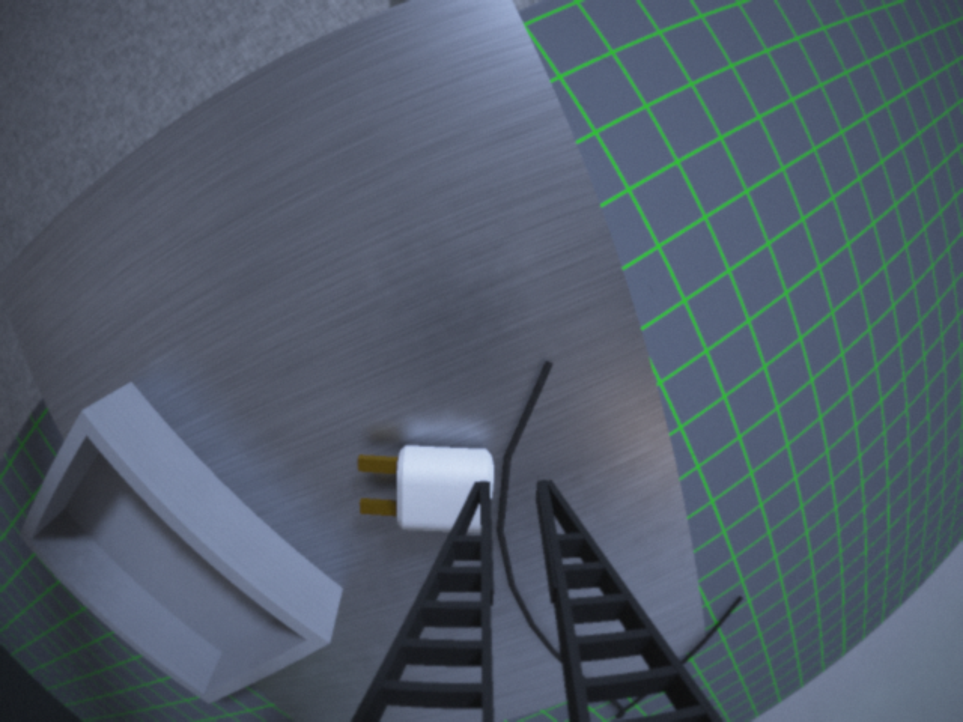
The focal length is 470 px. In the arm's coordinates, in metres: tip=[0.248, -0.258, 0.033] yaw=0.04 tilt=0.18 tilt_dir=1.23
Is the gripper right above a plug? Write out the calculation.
Plug: pixel (429, 485)
Going straight down, the gripper lands at: (487, 394)
Gap right in the image: about -0.025 m
Gap up in the image: about -0.029 m
Image right, in the arm's axes = (cos(yaw), sin(yaw)) = (cos(0.04), sin(0.04)) = (0.999, 0.040)
Image up, in the arm's axes = (-sin(yaw), cos(yaw)) = (-0.040, 0.999)
Move = gap right * image right + gap up * image up = -0.025 * (0.999, 0.040) + (-0.029) * (-0.040, 0.999) = (-0.024, -0.030) m
Target = tip + move = (0.248, -0.258) + (-0.024, -0.030) = (0.224, -0.288) m
Length of the move = sqrt((-0.024)^2 + (-0.030)^2) = 0.038 m
Lined up (within 0.02 m)? 0.038 >= 0.02, so no
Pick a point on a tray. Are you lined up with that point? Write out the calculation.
Tray: pixel (160, 567)
Going straight down, the gripper lands at: (487, 394)
Gap right in the image: about -0.193 m
Gap up in the image: about -0.107 m
Image right, in the arm's axes = (cos(yaw), sin(yaw)) = (cos(0.04), sin(0.04)) = (0.999, 0.040)
Image up, in the arm's axes = (-sin(yaw), cos(yaw)) = (-0.040, 0.999)
Move = gap right * image right + gap up * image up = -0.193 * (0.999, 0.040) + (-0.107) * (-0.040, 0.999) = (-0.189, -0.115) m
Target = tip + move = (0.248, -0.258) + (-0.189, -0.115) = (0.059, -0.373) m
Length of the move = sqrt((-0.189)^2 + (-0.115)^2) = 0.221 m
Lined up (within 0.02 m)? 0.221 >= 0.02, so no
